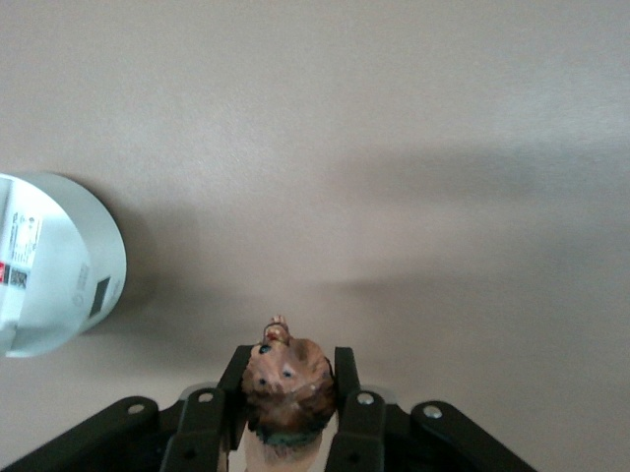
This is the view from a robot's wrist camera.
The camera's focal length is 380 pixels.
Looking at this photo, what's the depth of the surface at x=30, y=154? The camera is 25.3 centimetres from the surface at x=30, y=154.
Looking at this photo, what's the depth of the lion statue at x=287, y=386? The camera is 11.9 centimetres from the lion statue at x=287, y=386.
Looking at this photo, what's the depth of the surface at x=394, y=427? The camera is 11.1 centimetres from the surface at x=394, y=427.
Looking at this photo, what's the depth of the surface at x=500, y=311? The camera is 25.1 centimetres from the surface at x=500, y=311.
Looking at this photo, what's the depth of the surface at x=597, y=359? The camera is 25.3 centimetres from the surface at x=597, y=359.
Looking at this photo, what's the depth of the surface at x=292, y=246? The camera is 25.2 centimetres from the surface at x=292, y=246.
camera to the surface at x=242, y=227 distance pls 25.2 centimetres, roughly.
